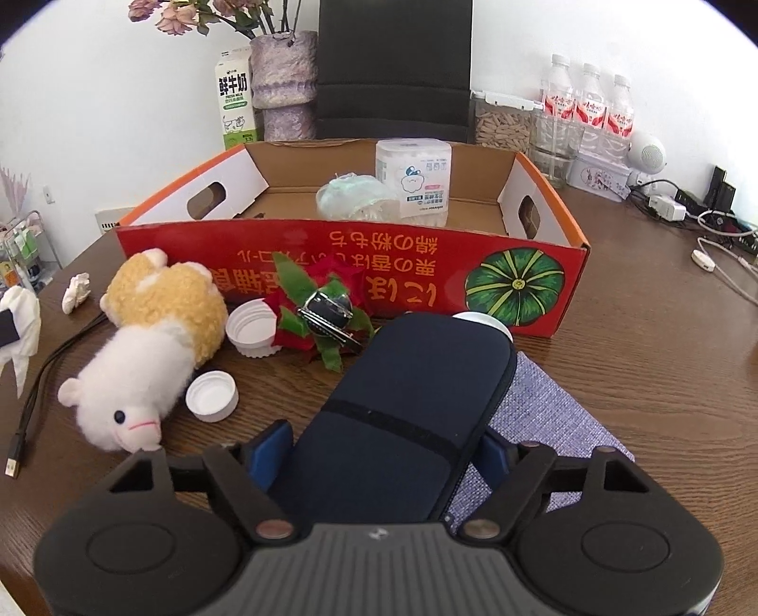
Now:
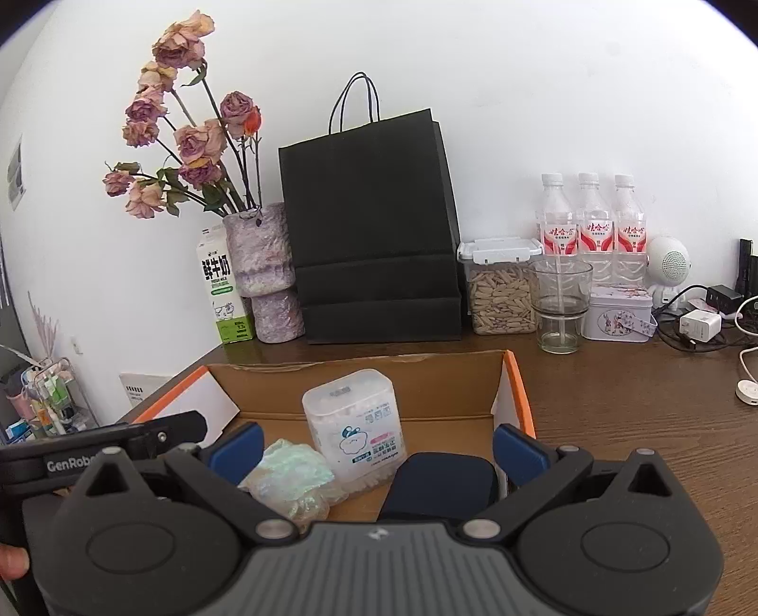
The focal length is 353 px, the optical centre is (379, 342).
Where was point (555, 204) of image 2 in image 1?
[560, 79]
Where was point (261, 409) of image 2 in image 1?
[292, 183]
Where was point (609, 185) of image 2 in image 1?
[608, 80]
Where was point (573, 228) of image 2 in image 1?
[571, 100]
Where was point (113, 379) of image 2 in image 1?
[86, 221]
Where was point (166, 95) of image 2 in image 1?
out of view
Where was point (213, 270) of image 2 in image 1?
[230, 87]
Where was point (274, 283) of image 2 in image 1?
[295, 96]
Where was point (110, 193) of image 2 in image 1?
[133, 18]
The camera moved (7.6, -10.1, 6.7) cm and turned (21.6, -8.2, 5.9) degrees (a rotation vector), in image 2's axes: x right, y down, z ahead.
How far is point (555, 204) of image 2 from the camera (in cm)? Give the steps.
Match in image 1: (560, 79)
Lens distortion: too large to triangulate
Depth by eye ≈ 44.0 cm
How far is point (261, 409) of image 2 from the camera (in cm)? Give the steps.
Match in image 1: (292, 183)
Lens distortion: too large to triangulate
Depth by eye ≈ 37.6 cm
